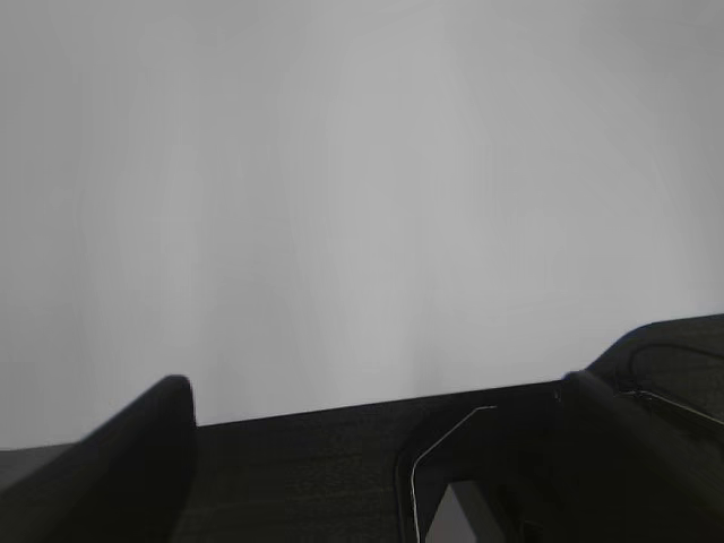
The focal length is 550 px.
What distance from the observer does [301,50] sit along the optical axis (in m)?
0.35

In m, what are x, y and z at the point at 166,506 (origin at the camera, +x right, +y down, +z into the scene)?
(-0.036, 0.047, 0.104)

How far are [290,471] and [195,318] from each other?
42.4cm

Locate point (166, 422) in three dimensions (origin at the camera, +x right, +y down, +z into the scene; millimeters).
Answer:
(-36, 31, 103)

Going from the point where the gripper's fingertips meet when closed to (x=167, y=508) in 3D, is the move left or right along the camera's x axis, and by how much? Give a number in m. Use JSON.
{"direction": "left", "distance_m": 0.039}

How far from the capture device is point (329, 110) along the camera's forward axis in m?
0.34

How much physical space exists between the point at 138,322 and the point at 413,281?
0.16 m

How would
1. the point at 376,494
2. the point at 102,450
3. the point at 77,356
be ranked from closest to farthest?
the point at 102,450 → the point at 77,356 → the point at 376,494

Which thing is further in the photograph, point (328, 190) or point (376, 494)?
point (376, 494)

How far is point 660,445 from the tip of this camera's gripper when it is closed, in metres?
0.06

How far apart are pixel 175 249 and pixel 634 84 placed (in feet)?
0.95

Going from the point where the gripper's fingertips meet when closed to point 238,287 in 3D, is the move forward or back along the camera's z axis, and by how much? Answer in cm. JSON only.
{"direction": "forward", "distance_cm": 20.1}

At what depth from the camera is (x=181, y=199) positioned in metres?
0.33

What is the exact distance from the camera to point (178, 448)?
0.358 ft

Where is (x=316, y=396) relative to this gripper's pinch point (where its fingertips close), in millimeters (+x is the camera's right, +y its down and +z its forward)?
(-28, 44, 189)

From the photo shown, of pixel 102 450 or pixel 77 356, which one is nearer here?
pixel 102 450

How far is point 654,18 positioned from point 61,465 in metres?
0.39

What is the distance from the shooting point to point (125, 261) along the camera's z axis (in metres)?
0.33

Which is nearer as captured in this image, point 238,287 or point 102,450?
point 102,450

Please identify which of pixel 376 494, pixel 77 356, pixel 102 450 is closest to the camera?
pixel 102 450

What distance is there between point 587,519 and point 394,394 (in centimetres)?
20.7

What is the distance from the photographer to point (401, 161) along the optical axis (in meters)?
0.33

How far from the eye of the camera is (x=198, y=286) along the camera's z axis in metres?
0.32

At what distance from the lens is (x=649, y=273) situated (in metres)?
0.32

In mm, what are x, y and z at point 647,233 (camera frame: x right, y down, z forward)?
(165, -11, 324)

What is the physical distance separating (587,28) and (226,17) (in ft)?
0.74

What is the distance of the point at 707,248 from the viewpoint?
0.32m
